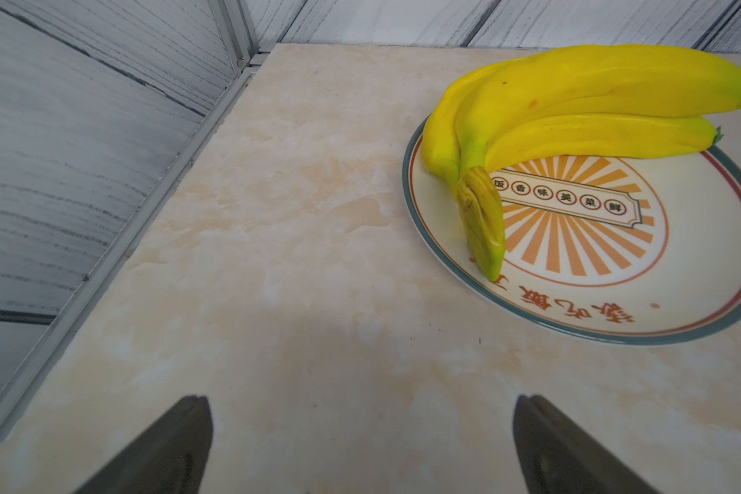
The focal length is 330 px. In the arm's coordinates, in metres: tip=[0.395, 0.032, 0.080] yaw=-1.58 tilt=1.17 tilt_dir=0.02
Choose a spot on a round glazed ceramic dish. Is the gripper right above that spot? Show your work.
Round glazed ceramic dish: at (641, 246)
Going straight down, the gripper lands at: (358, 437)
Error right in the image ~ 0.164 m
Error up in the image ~ 0.086 m
Image right, in the arm's axes = (cos(yaw), sin(yaw)) = (cos(-1.58), sin(-1.58)) = (-0.009, -1.000)
Image up, in the arm's axes = (-sin(yaw), cos(yaw)) = (1.000, -0.009)
Move = error right * image right + error up * image up = 0.164 * (-0.009, -1.000) + 0.086 * (1.000, -0.009) = (0.085, -0.165) m
Target = tip + move = (0.395, 0.032) + (0.085, -0.165) = (0.480, -0.133) m
Length of the move = sqrt(0.085**2 + (-0.165)**2) = 0.186 m
Lined up (within 0.02 m)? 0.186 >= 0.02, so no
